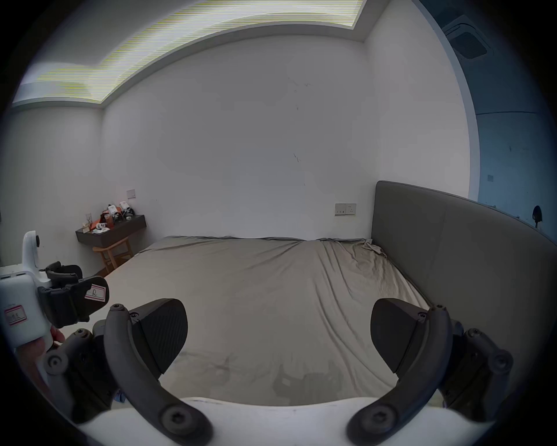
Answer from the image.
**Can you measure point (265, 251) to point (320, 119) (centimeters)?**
107.2 centimeters.

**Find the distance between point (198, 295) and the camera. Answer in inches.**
27.9 inches.

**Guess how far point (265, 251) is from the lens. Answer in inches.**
46.4 inches.

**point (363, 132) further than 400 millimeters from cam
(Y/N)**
Y.

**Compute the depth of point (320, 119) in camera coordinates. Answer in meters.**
1.060 meters.

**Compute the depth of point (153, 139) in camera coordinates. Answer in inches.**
45.9 inches.

